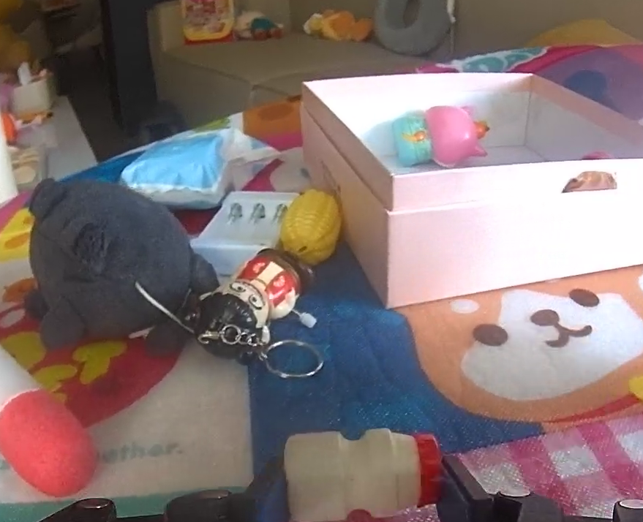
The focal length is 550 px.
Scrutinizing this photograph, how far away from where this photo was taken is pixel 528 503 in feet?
0.289

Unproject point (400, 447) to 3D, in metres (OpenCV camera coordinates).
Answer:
(0.019, 0.045, 0.125)

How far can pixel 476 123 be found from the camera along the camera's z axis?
40.4cm

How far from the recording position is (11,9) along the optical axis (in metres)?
2.288

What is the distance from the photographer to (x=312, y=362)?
227mm

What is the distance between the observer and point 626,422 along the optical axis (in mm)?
182

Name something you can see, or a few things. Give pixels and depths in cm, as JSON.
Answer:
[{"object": "yellow toy", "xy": [312, 224], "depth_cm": 28.3}, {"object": "small figure keychain", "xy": [250, 301], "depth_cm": 22.4}, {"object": "small cream bottle", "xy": [352, 473], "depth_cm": 12.2}, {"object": "pink-and-teal toy", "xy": [437, 137], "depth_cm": 39.3}, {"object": "play mat", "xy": [543, 367], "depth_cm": 21.5}]

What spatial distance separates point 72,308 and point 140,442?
0.211ft

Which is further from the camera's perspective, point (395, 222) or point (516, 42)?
point (516, 42)

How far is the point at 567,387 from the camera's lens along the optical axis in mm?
203

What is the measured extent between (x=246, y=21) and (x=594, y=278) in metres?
2.036

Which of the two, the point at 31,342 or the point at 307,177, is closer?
the point at 31,342

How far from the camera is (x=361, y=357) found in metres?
0.228

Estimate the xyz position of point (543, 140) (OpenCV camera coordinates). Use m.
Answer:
(0.181, -0.105, 0.422)

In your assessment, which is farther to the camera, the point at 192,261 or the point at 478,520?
the point at 192,261

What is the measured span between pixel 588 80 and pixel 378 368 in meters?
0.400

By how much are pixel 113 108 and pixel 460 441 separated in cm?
299.4

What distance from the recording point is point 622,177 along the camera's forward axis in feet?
0.825
